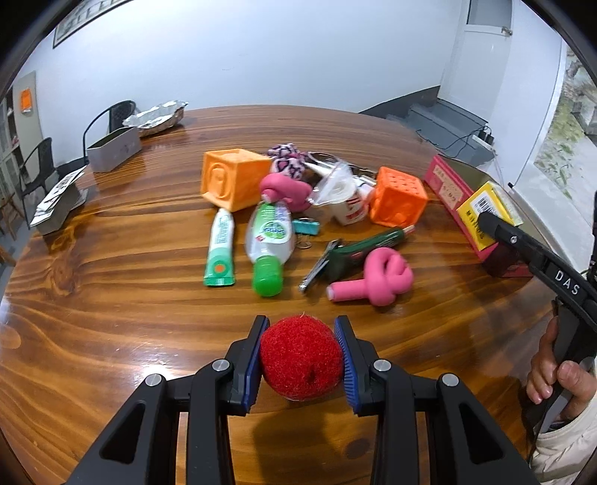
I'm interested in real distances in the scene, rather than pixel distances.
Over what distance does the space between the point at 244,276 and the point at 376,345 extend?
4.68 inches

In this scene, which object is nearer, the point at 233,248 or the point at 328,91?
the point at 233,248

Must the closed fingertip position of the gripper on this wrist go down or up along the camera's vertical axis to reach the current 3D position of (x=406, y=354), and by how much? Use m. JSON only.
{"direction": "down", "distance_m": 0.037}

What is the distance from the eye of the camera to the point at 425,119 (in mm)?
1406

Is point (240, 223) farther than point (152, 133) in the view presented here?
No

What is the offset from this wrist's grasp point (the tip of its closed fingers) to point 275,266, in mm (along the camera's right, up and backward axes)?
(-19, 32, -41)

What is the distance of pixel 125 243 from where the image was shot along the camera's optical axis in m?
0.194

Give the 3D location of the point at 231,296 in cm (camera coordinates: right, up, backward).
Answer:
(-5.5, -2.7, -17.3)

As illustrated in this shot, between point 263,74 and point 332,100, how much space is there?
60.4cm

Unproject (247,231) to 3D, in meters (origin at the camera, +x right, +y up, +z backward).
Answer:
(-0.049, 0.028, -0.203)

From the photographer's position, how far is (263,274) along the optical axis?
165mm

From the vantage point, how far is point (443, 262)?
0.228 meters

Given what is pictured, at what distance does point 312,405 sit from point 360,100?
2.083 meters

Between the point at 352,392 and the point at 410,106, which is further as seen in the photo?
the point at 410,106

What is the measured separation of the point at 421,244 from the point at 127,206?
0.376m

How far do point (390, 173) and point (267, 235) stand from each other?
16.8 centimetres

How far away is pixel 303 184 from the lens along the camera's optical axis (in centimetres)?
21.5

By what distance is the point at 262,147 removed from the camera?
369 millimetres

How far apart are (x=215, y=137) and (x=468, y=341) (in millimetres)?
525

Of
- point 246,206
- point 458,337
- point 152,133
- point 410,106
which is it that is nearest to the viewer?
point 458,337

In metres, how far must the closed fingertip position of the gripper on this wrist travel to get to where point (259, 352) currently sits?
0.045

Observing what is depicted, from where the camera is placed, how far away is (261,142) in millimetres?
384

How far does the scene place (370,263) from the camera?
174mm

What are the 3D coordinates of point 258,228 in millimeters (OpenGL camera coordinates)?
(-37, 29, -192)

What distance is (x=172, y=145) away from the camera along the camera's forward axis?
0.368 meters

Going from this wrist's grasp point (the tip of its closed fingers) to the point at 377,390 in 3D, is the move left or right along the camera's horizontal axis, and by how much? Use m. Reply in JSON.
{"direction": "right", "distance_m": 0.026}

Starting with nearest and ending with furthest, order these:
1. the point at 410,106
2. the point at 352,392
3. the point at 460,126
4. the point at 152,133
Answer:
the point at 352,392 → the point at 152,133 → the point at 460,126 → the point at 410,106
